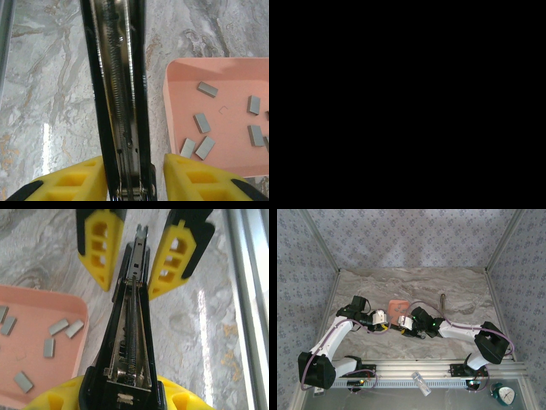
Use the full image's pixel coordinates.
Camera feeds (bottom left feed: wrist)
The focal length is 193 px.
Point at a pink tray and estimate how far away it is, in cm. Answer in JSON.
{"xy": [29, 334], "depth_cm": 25.9}
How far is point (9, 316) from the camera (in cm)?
27.0
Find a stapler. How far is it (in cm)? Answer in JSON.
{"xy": [129, 343], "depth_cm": 8.0}
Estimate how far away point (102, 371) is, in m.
0.072
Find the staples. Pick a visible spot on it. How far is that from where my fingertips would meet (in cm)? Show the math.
Where the fingertips would meet: at (117, 391), depth ≈ 9.3 cm
Staples: at (58, 326), depth ≈ 25.5 cm
Forward = object depth − fingertip depth = 25.5 − 9.3 = 16.2 cm
Right of the fingertips ≈ -7.6 cm
Down from the fingertips ≈ -2.5 cm
Straight-line distance = √(forward² + right² + down²) = √(16.2² + (-7.6)² + (-2.5)²) = 18.1 cm
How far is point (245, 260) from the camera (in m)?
0.278
